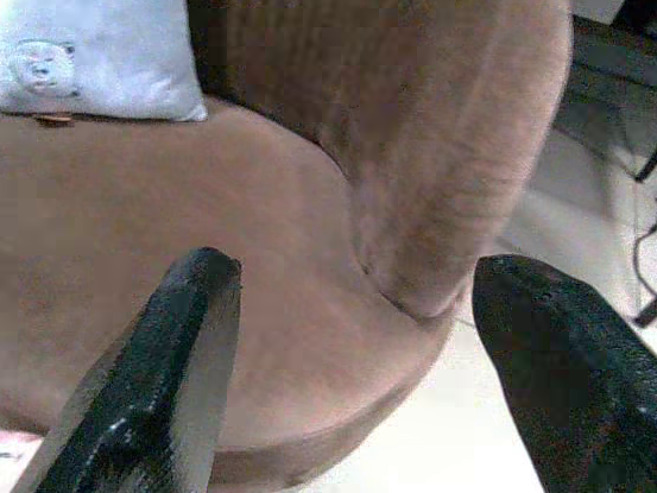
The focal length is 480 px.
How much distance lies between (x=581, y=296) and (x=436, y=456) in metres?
0.814

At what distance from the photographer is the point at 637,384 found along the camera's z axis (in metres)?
0.061

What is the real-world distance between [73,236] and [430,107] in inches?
15.38

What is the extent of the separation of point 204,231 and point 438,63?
12.01 inches

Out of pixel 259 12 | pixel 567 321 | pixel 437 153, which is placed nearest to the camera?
pixel 567 321

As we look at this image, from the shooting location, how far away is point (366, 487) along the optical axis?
75.8 cm

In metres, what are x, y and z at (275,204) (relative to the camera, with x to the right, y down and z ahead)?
(-0.068, -0.051, 0.598)

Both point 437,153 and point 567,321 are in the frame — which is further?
point 437,153

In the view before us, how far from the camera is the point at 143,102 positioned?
25.11 inches

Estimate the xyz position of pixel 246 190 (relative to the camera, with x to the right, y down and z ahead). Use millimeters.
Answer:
(-104, -70, 601)

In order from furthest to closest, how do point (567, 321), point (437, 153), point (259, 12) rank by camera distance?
1. point (259, 12)
2. point (437, 153)
3. point (567, 321)

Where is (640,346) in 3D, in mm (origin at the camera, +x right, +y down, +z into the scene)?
(43, 14, 66)

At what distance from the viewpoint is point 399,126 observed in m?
0.487

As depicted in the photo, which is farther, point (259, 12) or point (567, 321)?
point (259, 12)

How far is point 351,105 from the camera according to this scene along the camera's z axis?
622 mm

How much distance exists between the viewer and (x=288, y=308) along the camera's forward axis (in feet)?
1.660

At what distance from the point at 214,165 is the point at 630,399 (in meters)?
0.605

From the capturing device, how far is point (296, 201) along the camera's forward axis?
0.615 m

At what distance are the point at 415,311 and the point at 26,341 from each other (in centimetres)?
38.6

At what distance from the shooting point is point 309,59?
2.146 ft

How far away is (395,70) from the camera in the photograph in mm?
523

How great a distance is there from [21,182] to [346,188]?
1.305ft

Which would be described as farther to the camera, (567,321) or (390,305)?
(390,305)
